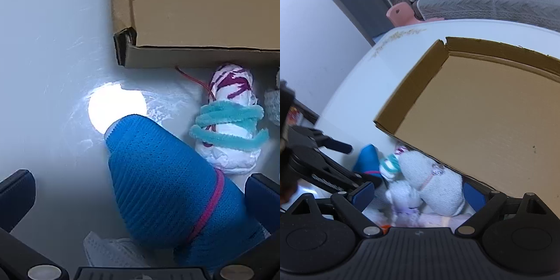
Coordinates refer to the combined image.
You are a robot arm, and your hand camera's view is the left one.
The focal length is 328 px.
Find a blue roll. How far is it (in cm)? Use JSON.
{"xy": [170, 191], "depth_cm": 13.5}
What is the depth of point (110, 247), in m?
0.154
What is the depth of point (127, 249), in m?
0.154
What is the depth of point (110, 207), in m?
0.159
